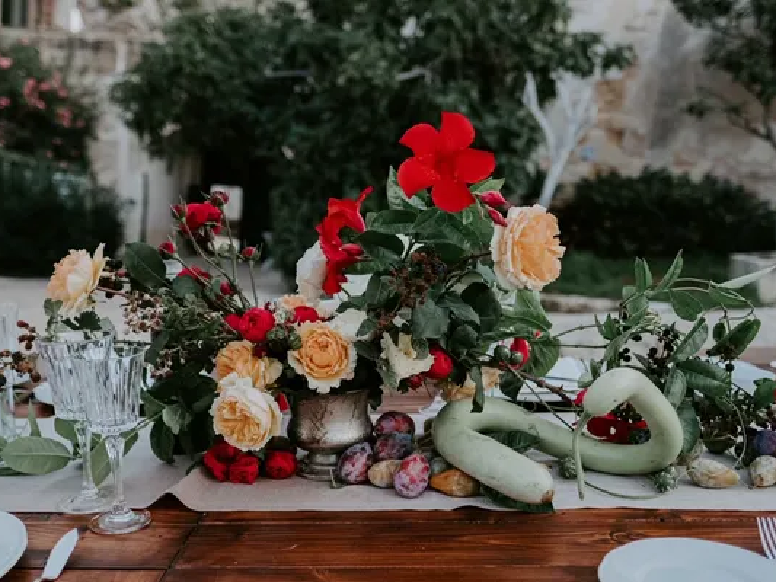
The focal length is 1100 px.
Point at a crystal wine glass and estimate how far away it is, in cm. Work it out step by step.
Pixel: (114, 421)
Edges: (114, 344), (120, 534)
Apparent span = sqrt((120 - 114)^2 + (534 - 344)^2) = 190 px
Physical span: about 17.4 cm
Depth = focal length * physical span / apparent span = 1100 * 17.4 / 190 = 100.7 cm
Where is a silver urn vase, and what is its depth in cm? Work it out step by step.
Pixel: (328, 429)
Edges: (296, 472), (358, 390)
Apparent span = sqrt((358 - 296)^2 + (472 - 390)^2) = 103 px
Physical span: about 10.5 cm
Depth = focal length * physical span / apparent span = 1100 * 10.5 / 103 = 112.1 cm
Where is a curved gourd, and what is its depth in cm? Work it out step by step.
Pixel: (558, 438)
Edges: (438, 450), (680, 424)
Apparent span = sqrt((680 - 438)^2 + (450 - 424)^2) = 243 px
Physical span: about 23.5 cm
Depth = focal length * physical span / apparent span = 1100 * 23.5 / 243 = 106.4 cm
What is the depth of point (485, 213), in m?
1.05
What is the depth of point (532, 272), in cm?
103.0
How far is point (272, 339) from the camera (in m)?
1.06
